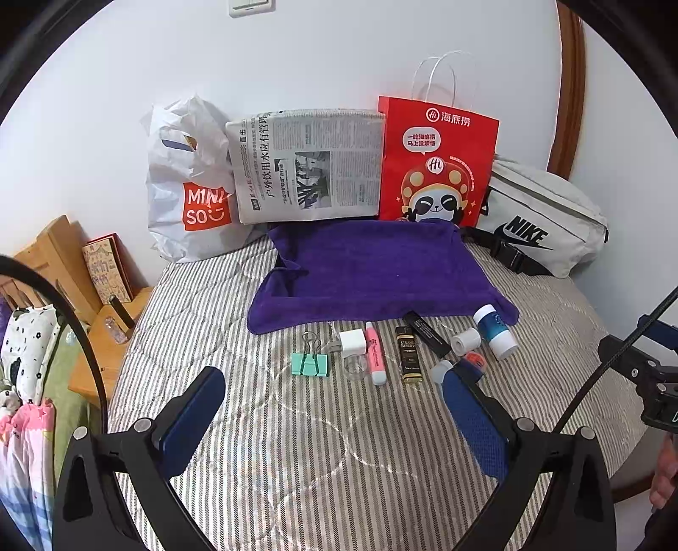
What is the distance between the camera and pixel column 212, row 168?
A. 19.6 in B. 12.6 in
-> B.
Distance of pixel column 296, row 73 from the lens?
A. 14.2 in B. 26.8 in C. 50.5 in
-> A.
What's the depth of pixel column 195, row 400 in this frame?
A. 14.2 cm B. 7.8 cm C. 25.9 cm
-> B.
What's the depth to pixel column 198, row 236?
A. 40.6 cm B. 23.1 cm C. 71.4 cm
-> A.
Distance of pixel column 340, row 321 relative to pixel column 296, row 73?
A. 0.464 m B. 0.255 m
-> A.
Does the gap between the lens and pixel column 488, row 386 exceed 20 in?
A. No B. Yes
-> A.
